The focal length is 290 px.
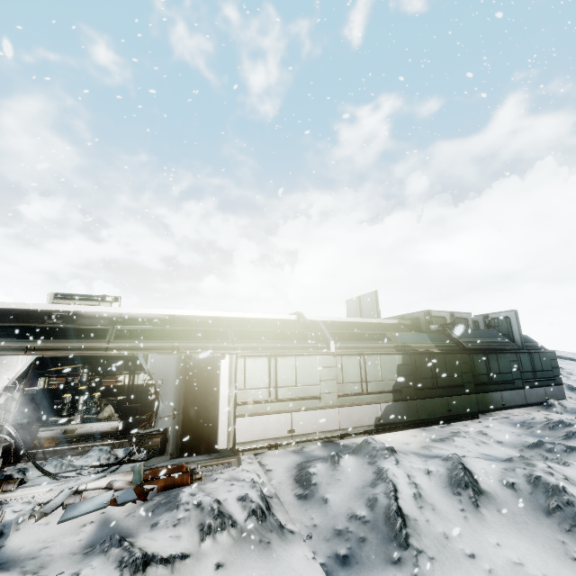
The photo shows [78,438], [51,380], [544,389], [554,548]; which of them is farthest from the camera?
[544,389]

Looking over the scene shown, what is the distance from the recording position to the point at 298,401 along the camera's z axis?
9484 millimetres

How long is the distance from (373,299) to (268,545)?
53.3 feet

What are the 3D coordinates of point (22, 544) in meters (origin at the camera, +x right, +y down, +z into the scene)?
(-4.45, 4.30, 4.83)

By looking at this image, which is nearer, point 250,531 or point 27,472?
point 250,531

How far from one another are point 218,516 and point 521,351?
16.6 m

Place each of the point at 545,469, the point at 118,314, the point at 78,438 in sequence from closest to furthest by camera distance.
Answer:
1. the point at 545,469
2. the point at 118,314
3. the point at 78,438

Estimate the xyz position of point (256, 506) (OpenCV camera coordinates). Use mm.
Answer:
(-579, 4067, 5367)

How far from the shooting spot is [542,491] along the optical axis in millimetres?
6246

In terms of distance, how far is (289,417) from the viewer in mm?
9250

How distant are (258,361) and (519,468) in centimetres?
727

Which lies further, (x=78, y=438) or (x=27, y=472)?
(x=78, y=438)

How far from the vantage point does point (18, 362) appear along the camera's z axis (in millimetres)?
6504

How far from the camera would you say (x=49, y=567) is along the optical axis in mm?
4168

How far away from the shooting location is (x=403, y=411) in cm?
1107

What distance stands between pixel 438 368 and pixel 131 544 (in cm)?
1188

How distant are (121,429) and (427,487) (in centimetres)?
1211

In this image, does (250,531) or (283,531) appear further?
(283,531)

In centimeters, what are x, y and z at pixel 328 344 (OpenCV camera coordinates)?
(152, 214, 1094)

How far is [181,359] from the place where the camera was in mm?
8320

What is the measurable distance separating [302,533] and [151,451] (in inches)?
195

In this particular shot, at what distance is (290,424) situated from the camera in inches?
362

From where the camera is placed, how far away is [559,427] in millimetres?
10391
